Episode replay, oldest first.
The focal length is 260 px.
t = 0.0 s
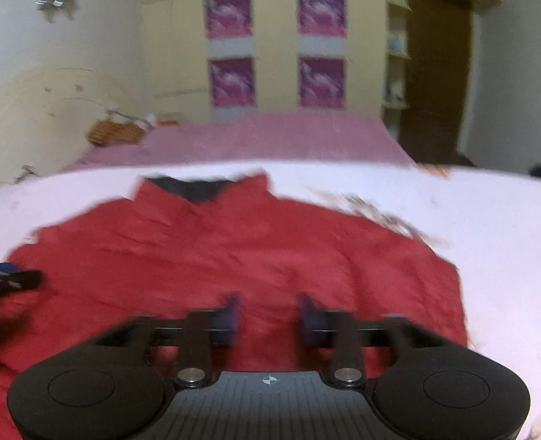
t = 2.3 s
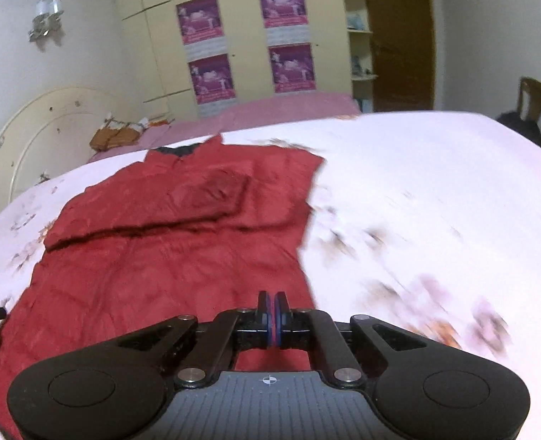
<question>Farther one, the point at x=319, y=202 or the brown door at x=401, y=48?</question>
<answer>brown door at x=401, y=48</answer>
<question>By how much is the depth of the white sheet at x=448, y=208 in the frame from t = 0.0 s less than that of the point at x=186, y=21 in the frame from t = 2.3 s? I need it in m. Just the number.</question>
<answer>1.48</answer>
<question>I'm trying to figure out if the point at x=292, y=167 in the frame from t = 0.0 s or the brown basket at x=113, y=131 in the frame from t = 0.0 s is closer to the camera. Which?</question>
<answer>point at x=292, y=167 in the frame from t = 0.0 s</answer>
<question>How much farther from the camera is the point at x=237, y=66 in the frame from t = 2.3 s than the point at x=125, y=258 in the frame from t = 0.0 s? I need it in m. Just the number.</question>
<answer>1.93</answer>
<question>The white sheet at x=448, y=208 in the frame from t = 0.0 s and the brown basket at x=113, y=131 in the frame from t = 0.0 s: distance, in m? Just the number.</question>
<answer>1.77</answer>
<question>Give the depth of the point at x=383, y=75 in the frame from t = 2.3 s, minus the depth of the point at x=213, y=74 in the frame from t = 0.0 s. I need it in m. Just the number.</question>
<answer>0.46</answer>
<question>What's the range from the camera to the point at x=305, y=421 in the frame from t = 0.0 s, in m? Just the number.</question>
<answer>0.05</answer>
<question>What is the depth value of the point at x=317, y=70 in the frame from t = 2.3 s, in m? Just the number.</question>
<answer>2.13</answer>
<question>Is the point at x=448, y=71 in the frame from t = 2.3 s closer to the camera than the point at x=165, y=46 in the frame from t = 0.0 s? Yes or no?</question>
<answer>No.</answer>
